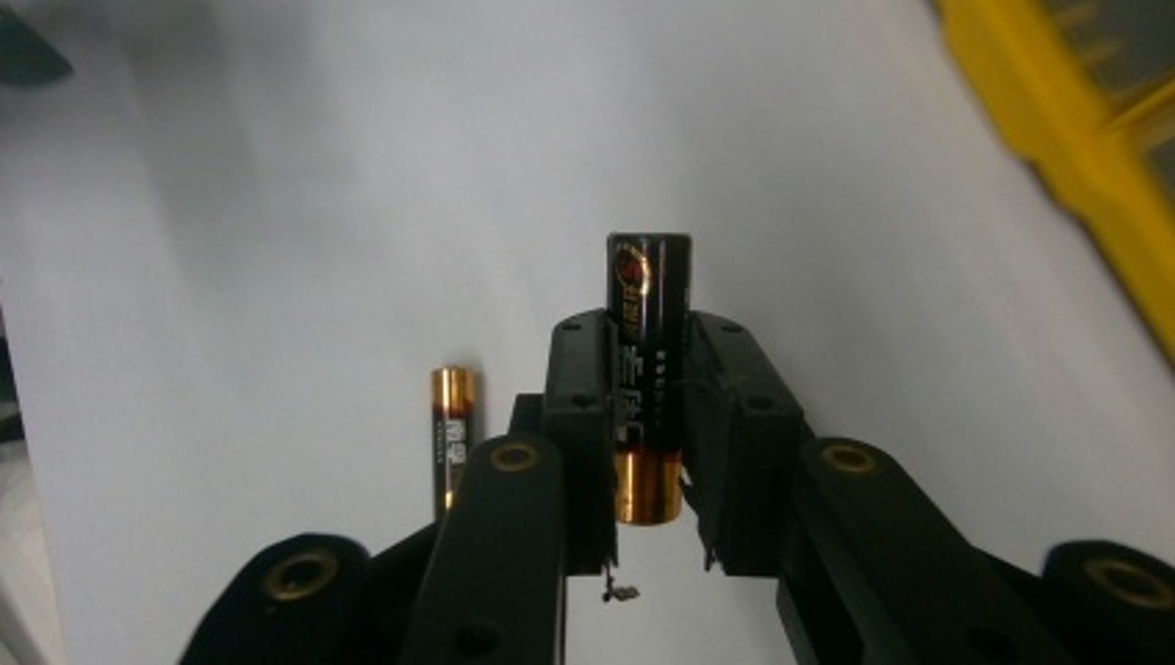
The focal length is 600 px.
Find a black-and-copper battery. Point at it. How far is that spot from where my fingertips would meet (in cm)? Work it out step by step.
Where the fingertips would meet: at (634, 367), depth ≈ 11.2 cm
Black-and-copper battery: at (647, 256), depth ≈ 8.5 cm
Forward = object depth - fingertip depth = 8.5 - 11.2 = -2.7 cm
Right of the fingertips ≈ 0.0 cm
Down from the fingertips ≈ -1.7 cm
Straight-line distance = sqrt(forward^2 + right^2 + down^2) = sqrt((-2.7)^2 + 0.0^2 + (-1.7)^2) = 3.2 cm
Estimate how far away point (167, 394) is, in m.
0.215
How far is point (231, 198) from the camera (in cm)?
22.8
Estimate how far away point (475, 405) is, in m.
0.208
